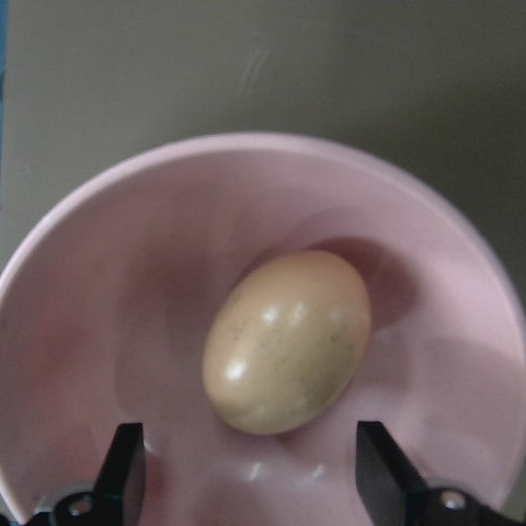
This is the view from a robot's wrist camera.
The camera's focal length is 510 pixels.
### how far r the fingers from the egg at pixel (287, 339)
I estimate 4.7 centimeters.

